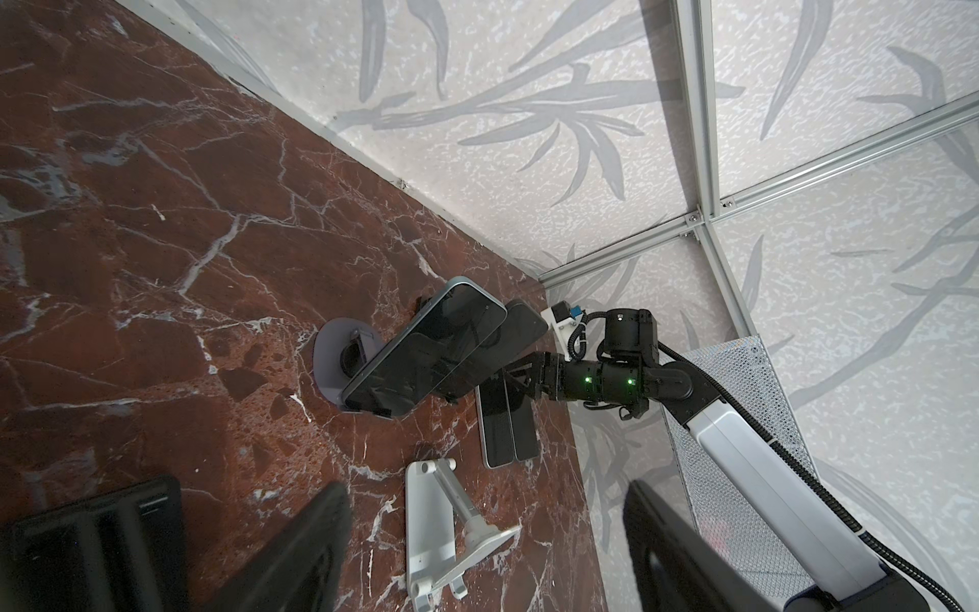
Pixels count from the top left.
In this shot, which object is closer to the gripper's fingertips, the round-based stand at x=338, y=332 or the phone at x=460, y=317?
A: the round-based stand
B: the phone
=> B
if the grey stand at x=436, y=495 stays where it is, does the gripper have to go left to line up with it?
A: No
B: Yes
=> B
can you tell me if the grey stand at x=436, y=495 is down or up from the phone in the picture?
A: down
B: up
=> A
